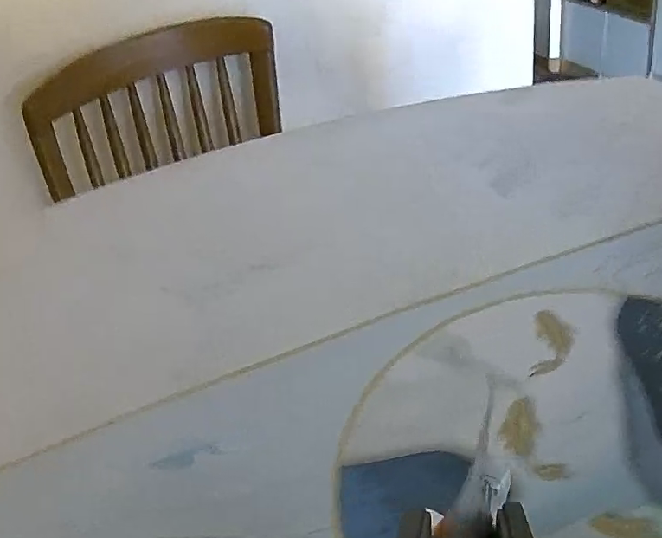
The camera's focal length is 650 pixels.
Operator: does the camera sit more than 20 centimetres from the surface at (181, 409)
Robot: yes
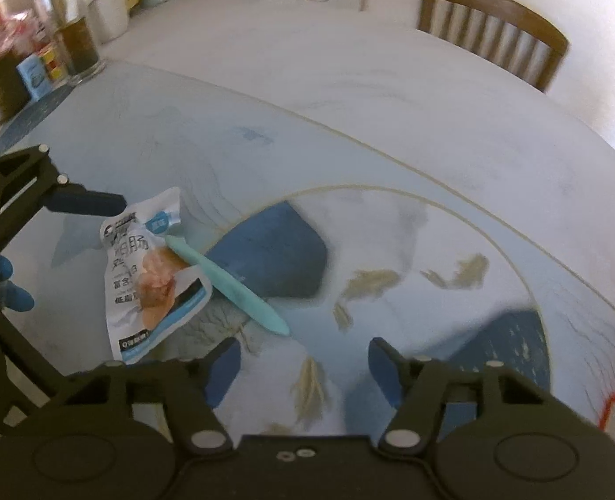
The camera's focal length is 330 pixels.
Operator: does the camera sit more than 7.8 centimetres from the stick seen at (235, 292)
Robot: yes
